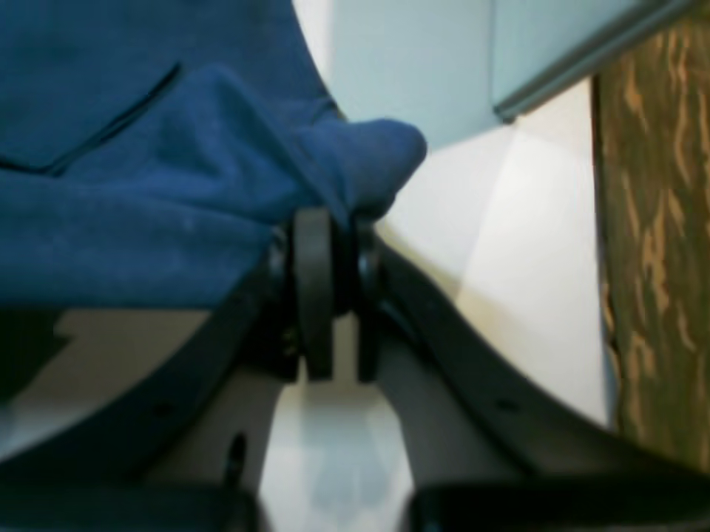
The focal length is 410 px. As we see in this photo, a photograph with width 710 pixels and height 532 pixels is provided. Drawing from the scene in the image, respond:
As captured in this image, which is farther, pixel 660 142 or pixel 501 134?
pixel 660 142

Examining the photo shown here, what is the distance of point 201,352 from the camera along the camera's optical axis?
68mm

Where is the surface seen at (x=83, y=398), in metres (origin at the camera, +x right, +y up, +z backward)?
(-0.130, -0.063, -0.187)

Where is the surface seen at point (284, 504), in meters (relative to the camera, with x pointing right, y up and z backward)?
(-0.039, -0.130, -0.219)

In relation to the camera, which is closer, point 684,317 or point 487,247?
point 487,247

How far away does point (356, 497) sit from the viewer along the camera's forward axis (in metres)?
0.234

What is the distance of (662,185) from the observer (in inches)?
14.12

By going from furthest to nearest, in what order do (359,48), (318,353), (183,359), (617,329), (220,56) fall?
(617,329) > (359,48) > (220,56) > (318,353) > (183,359)

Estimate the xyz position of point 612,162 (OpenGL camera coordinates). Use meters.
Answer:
(0.208, 0.084, -0.337)

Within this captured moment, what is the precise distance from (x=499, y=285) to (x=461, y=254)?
3.6 cm

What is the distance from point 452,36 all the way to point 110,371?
300mm

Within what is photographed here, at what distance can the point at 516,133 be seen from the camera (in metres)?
0.302

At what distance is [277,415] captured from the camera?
0.729 feet

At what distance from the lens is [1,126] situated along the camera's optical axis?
0.174 m

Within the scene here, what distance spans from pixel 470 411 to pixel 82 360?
0.197 metres

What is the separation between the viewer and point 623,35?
0.207 metres

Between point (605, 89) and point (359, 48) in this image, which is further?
point (605, 89)

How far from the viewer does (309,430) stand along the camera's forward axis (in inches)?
8.98

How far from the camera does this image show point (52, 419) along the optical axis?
182 mm

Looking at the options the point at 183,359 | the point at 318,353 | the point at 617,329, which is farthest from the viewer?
the point at 617,329

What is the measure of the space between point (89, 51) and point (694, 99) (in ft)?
1.617

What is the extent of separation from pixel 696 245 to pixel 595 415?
188 millimetres

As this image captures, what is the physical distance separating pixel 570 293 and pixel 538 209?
67mm
